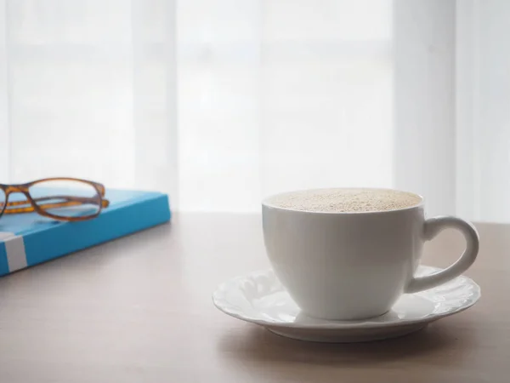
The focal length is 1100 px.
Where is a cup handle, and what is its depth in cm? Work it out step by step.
Position in the image: (460, 262)
Opposite edges: (416, 292), (466, 221)
Apparent size = √((466 − 416)² + (292 − 221)²) = 87 px
Physical size ≈ 4.8 cm
Distance = focal length × physical size ÷ apparent size = 1100 × 4.8 ÷ 87 = 60.7 cm
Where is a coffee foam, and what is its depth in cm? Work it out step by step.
Position in the image: (346, 201)
Opposite edges: (266, 201), (421, 199)
Apparent size = √((421 − 266)² + (201 − 199)²) = 155 px
Physical size ≈ 8.8 cm
Distance = focal length × physical size ÷ apparent size = 1100 × 8.8 ÷ 155 = 62.5 cm
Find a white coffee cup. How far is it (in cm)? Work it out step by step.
Position in the image: (355, 256)
Opposite edges: (270, 260), (476, 254)
Apparent size = √((476 − 270)² + (260 − 254)²) = 206 px
Physical size ≈ 11.2 cm
Distance = focal length × physical size ÷ apparent size = 1100 × 11.2 ÷ 206 = 59.8 cm
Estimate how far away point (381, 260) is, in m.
0.591
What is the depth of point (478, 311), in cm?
64.8
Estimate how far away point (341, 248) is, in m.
0.589
